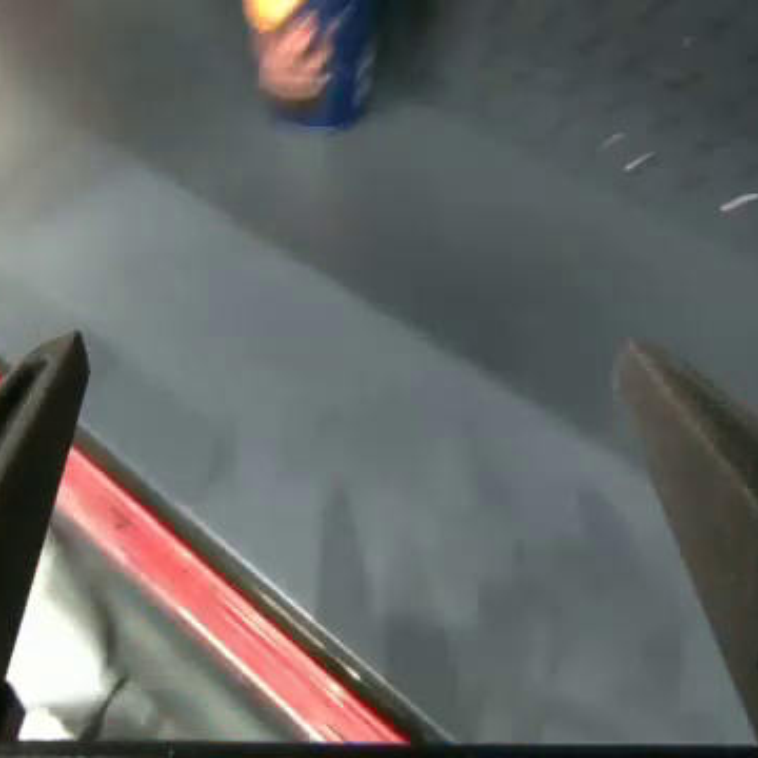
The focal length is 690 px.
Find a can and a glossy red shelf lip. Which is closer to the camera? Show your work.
Can: at (312, 32), depth: about 35.9 cm
Glossy red shelf lip: at (106, 512), depth: about 31.6 cm
Compare the depths: 31.6 < 35.9
Closer: glossy red shelf lip
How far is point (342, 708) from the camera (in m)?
0.271
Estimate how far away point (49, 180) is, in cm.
39.9
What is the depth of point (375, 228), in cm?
38.5
